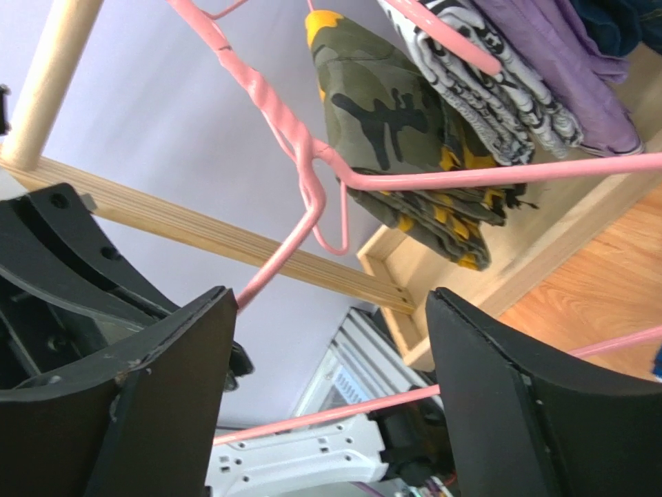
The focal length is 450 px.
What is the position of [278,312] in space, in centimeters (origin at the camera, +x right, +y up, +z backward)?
(-9.1, -11.2, -78.5)

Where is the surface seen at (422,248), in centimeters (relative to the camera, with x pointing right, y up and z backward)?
(15.4, 0.1, -74.7)

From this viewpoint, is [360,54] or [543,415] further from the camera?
[360,54]

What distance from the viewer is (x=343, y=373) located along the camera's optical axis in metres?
0.811

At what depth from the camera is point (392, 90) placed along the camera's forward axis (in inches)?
17.88

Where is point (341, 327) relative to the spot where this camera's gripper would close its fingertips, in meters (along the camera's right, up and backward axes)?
(0.022, -0.135, -0.706)

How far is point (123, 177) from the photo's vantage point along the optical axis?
58.4cm

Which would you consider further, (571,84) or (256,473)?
(256,473)

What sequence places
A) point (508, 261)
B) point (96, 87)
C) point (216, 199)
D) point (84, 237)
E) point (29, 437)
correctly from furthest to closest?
point (216, 199) → point (508, 261) → point (96, 87) → point (84, 237) → point (29, 437)

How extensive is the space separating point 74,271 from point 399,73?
40.6 centimetres

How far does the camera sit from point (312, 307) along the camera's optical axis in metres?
0.813

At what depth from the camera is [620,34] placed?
375mm

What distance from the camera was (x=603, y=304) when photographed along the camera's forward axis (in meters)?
0.509

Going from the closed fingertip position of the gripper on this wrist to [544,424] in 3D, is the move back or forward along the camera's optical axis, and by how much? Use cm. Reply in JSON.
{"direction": "back", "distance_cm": 8.5}

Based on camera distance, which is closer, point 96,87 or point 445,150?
point 445,150

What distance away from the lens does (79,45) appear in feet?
1.143

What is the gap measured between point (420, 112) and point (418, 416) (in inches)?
13.59

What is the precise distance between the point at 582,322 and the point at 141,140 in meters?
0.592

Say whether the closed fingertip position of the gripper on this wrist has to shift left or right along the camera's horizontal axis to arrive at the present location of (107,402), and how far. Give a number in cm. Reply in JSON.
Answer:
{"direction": "left", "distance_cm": 3.4}

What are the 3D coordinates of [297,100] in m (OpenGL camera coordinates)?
(-0.048, 0.215, -0.643)

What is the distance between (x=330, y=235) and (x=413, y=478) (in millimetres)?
398

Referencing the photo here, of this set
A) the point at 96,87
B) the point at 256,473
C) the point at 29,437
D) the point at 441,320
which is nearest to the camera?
the point at 29,437

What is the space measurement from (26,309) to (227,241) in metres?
0.352

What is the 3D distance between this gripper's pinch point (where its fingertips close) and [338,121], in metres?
0.287

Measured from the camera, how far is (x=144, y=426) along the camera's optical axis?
80mm

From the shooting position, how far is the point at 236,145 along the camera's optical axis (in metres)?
0.633

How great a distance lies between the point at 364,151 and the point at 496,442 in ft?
1.085
